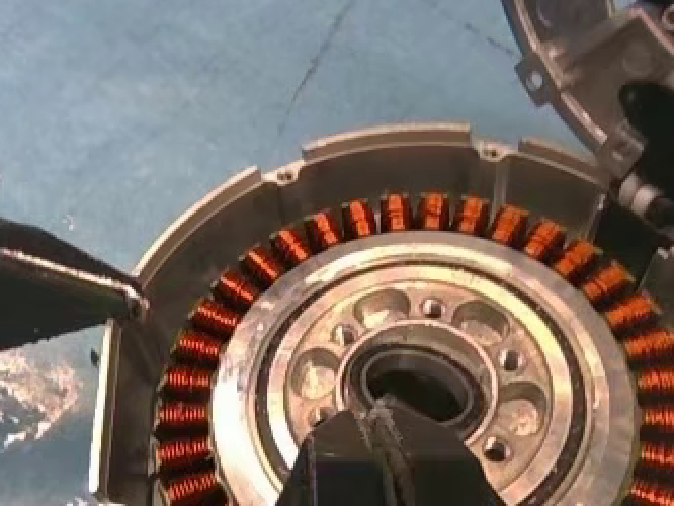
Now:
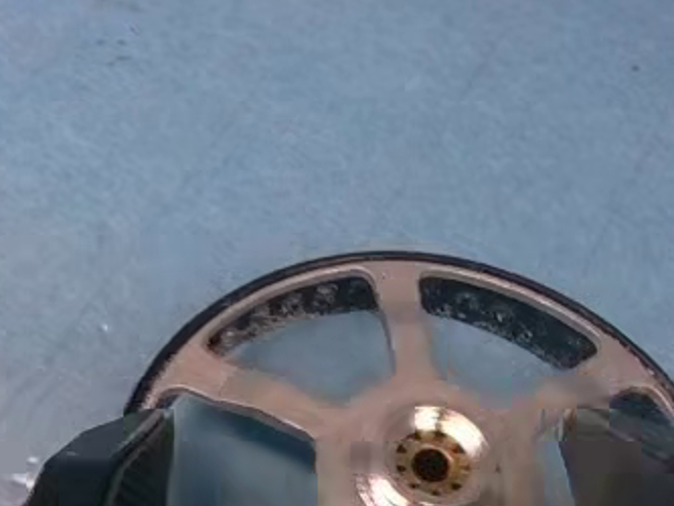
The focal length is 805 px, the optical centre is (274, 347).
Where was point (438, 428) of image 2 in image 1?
moved
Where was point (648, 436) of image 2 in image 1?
on the gripper
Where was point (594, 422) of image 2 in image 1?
on the gripper
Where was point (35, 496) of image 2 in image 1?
on the gripper
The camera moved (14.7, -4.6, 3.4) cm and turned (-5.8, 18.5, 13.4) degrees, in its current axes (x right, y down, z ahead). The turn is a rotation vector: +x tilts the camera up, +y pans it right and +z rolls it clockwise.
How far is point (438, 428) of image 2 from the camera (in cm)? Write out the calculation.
Same point in image 1: it moved, so can't triangulate
Depth by eye ~ 11.1 cm
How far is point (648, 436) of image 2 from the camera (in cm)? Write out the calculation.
Same point in image 1: it moves with the camera, so can't triangulate
Depth by eye ~ 8.5 cm
